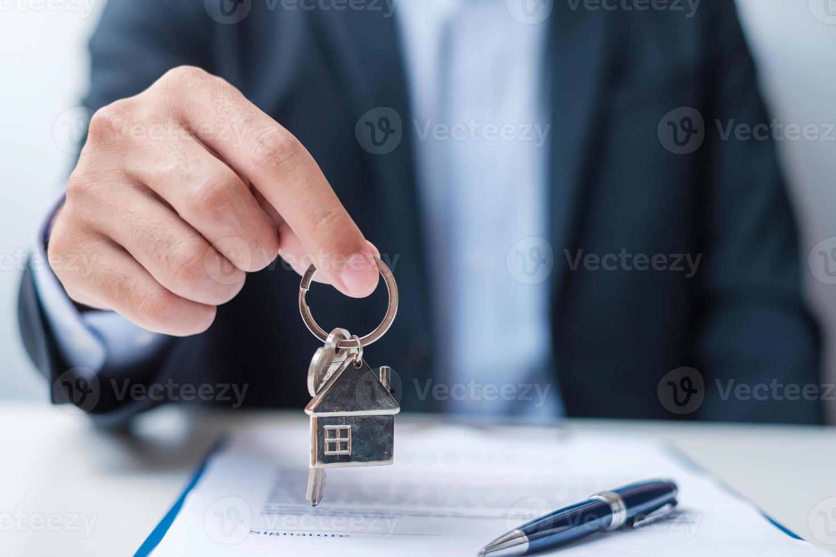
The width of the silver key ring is 0.030 m.
